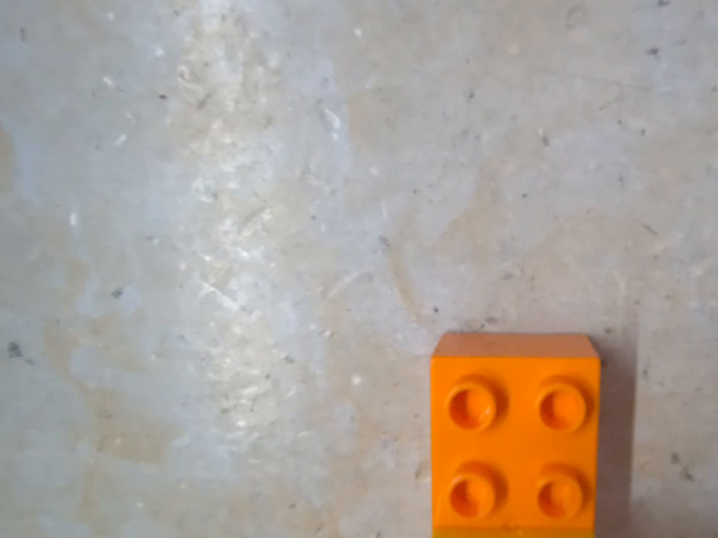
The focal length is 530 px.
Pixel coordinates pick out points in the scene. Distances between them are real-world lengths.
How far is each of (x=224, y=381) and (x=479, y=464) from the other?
0.064 meters

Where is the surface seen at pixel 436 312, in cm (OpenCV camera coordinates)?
(1.8, 0.9, 11.7)

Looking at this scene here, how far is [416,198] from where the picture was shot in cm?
11.6

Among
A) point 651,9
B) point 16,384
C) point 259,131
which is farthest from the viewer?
point 16,384

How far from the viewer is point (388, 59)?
0.115m

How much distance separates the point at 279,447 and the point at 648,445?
8.7 cm

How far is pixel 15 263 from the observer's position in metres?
0.141

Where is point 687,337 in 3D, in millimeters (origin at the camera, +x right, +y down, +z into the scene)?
(73, 14, 103)

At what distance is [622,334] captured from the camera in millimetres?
106

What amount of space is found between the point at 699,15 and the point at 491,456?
9.2 centimetres

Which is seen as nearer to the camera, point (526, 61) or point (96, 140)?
point (526, 61)

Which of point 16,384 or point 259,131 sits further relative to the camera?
point 16,384

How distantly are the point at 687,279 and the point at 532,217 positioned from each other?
3.7cm

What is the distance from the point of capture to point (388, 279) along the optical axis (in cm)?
11.9

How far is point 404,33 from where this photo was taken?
11.3cm

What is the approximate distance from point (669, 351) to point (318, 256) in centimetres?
8.1

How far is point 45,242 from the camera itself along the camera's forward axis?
0.139 m

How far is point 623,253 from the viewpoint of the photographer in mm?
105

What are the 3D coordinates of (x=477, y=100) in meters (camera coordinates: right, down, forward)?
(0.025, -0.033, 0.110)

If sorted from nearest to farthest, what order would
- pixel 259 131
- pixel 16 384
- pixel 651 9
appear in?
pixel 651 9
pixel 259 131
pixel 16 384

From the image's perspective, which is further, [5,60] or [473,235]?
[5,60]

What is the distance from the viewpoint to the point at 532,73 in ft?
0.350

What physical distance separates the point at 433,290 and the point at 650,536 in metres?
0.076
